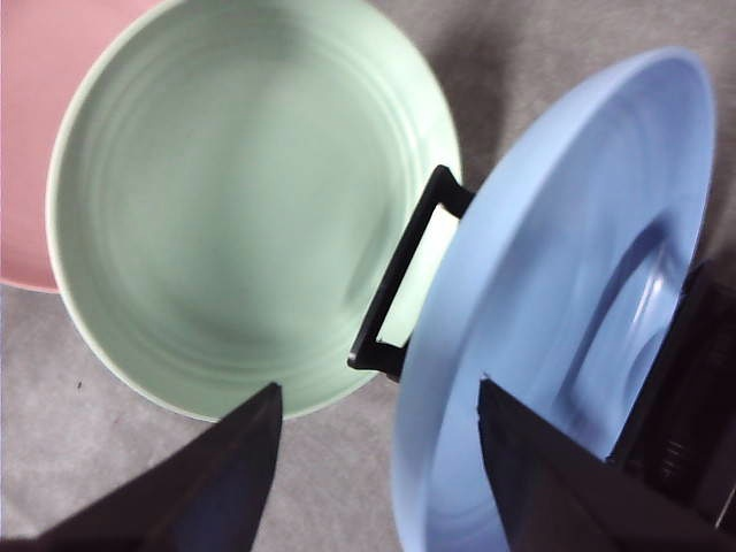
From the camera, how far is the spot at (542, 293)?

19.3 cm

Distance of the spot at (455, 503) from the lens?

16.6 cm

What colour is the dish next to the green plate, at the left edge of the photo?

The dish next to the green plate at the left edge is pink.

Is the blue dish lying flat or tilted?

The blue dish is tilted.

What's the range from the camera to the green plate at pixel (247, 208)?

25.2 cm

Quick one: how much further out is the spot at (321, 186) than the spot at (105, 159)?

7.1 cm

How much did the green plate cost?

The photo can't tell us what the green plate cost.

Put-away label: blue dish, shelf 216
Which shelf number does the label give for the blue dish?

The label says the blue dish goes on shelf 216.

